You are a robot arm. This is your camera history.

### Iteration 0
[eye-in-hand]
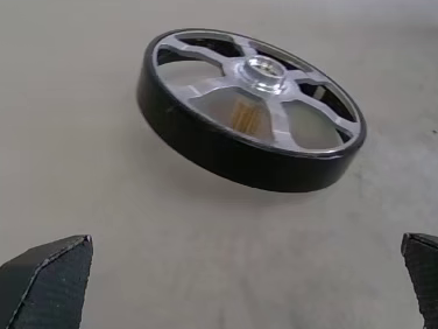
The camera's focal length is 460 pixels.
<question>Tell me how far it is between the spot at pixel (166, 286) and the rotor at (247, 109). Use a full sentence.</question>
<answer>The Euclidean distance from the spot at pixel (166, 286) to the rotor at (247, 109) measures 64 mm.</answer>
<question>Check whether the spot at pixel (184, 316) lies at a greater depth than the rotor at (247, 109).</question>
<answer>no</answer>

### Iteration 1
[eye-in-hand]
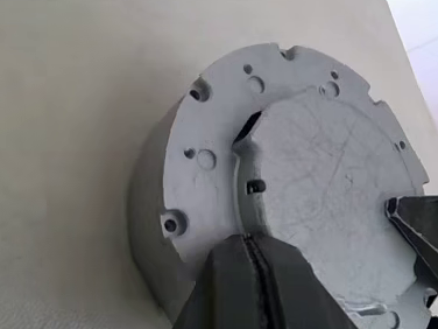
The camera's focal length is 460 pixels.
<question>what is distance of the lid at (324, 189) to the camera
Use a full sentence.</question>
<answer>In camera coordinates, the lid at (324, 189) has a depth of 122 mm.</answer>
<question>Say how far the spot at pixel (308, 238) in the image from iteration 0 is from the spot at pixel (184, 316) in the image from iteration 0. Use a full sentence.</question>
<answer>The distance separating the spot at pixel (308, 238) in the image from iteration 0 and the spot at pixel (184, 316) in the image from iteration 0 is roughly 50 mm.</answer>
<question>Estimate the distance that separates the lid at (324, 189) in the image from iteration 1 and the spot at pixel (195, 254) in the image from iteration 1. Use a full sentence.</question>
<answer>Between the lid at (324, 189) in the image from iteration 1 and the spot at pixel (195, 254) in the image from iteration 1, the distance is 43 mm.</answer>
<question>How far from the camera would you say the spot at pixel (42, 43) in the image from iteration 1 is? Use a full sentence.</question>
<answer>The spot at pixel (42, 43) in the image from iteration 1 appears at a camera distance of 135 mm.</answer>
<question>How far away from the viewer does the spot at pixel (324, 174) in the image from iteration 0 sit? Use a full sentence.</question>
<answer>Relative to the camera, the spot at pixel (324, 174) in the image from iteration 0 sits at a depth of 144 mm.</answer>
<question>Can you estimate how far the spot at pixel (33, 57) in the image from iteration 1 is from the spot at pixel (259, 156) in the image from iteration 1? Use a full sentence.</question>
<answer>The Euclidean distance from the spot at pixel (259, 156) in the image from iteration 1 to the spot at pixel (33, 57) in the image from iteration 1 measures 71 mm.</answer>
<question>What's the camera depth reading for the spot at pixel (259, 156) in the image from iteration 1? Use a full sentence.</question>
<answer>From where the picture was taken, the spot at pixel (259, 156) in the image from iteration 1 is about 111 mm away.</answer>
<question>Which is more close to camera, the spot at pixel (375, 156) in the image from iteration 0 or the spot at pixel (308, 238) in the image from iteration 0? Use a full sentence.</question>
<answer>Of the spot at pixel (375, 156) in the image from iteration 0 and the spot at pixel (308, 238) in the image from iteration 0, the lower depth value goes to the spot at pixel (308, 238) in the image from iteration 0.</answer>
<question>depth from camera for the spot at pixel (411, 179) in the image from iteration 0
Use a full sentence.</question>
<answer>Seen from the camera, the spot at pixel (411, 179) in the image from iteration 0 lies at a depth of 175 mm.</answer>
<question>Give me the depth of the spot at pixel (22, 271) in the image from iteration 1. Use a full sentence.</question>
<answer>The distance between the lens and the spot at pixel (22, 271) in the image from iteration 1 is 105 mm.</answer>
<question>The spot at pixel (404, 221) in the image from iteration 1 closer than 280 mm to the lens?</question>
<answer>yes</answer>
